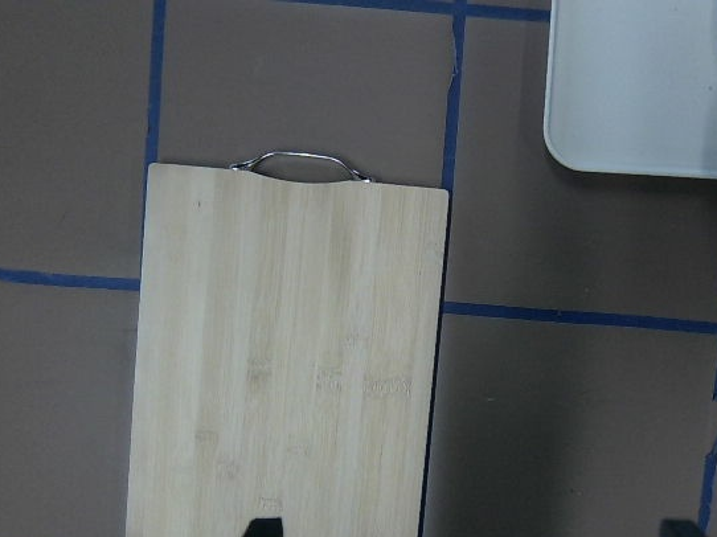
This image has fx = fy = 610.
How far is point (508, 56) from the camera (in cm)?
49.1
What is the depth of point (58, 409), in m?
0.515
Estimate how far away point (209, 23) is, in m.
0.491
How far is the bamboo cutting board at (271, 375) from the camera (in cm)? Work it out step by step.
True size ≈ 24.2 cm
Opposite edges: (136, 364), (430, 389)
Size in the image = sqrt((430 - 136)^2 + (389 - 364)^2) = 295 px
Distance from the camera = focal length * true size / size in the image = 610 * 24.2 / 295 = 50.0 cm
